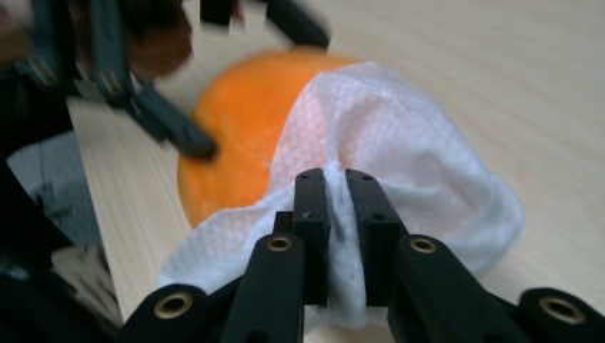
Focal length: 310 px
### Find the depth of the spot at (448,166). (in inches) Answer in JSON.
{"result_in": 4.4}

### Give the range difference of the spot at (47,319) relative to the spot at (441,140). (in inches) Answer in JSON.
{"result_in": 5.4}

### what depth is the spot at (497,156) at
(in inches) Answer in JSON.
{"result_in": 7.9}

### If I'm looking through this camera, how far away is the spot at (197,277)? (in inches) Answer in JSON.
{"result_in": 3.8}

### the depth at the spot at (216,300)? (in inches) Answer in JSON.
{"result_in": 2.5}

